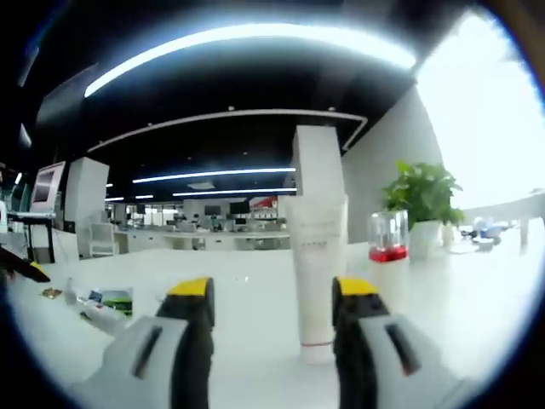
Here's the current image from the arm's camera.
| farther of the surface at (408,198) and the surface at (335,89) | The surface at (335,89) |
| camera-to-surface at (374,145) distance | 2.75 metres |
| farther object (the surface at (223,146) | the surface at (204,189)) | The surface at (204,189) |
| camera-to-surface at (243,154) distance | 4.18 metres |
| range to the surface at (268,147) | 3.88 metres |
